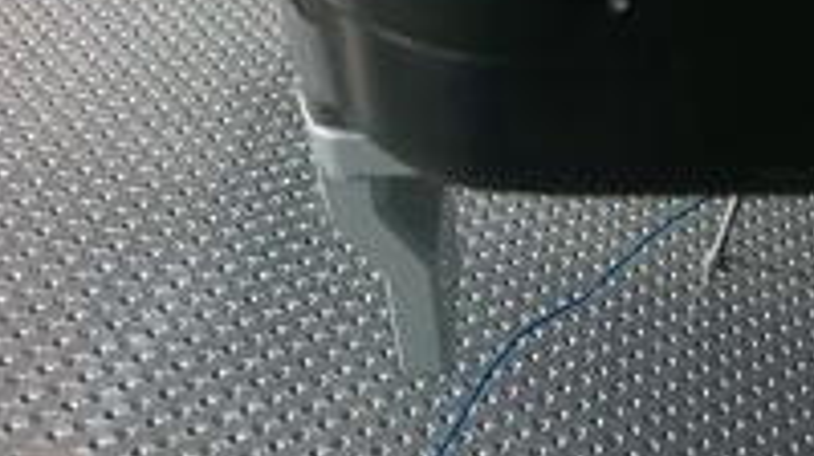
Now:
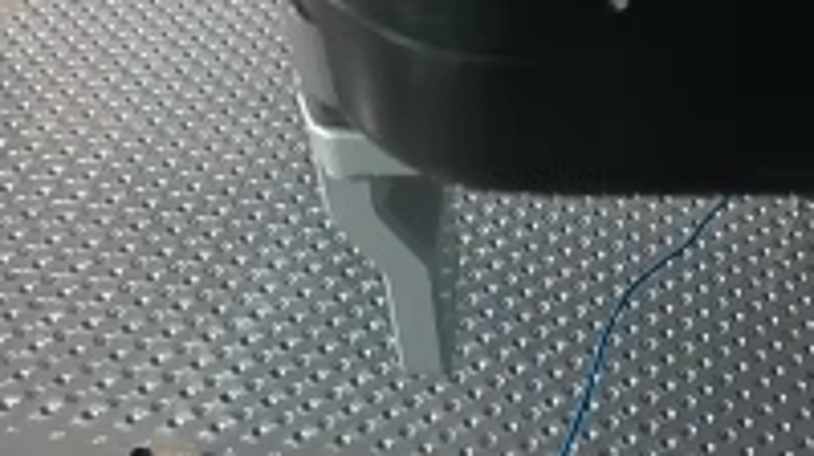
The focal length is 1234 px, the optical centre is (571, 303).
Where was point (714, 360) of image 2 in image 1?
[607, 419]
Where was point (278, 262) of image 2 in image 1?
[182, 281]
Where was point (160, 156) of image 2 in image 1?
[75, 163]
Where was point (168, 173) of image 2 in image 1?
[82, 180]
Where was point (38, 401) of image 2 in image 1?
out of view
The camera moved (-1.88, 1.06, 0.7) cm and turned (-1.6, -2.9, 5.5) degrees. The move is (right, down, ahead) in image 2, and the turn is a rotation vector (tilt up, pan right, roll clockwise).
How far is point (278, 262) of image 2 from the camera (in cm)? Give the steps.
In image 1: (182, 281)
Lens distortion: small
Without the rotation = (182, 281) rotated by (1.6, 2.9, -5.5) degrees = (247, 281)
Shift in x = 247 - 278 = -31 px
Pixels from centre = 247 - 571 = -324 px
Depth = (focal length × move right - pixels from centre × move ahead) / shift = (1234 × (-1.88) - (-324) × 0.7) / (-31) = (-2319.92 - (-226.8)) / (-31) = -2093.12 / (-31) = 67.5 cm
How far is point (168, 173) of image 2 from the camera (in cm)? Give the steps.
In image 1: (82, 180)
Lens distortion: small
Without the rotation = (82, 180) rotated by (1.6, 2.9, -5.5) degrees = (141, 192)
Shift in x = 141 - 168 = -27 px
Pixels from centre = 141 - 571 = -430 px
Depth = (focal length × move right - pixels from centre × move ahead) / shift = (1234 × (-1.88) - (-430) × 0.7) / (-27) = (-2319.92 - (-301)) / (-27) = -2018.92 / (-27) = 74.8 cm
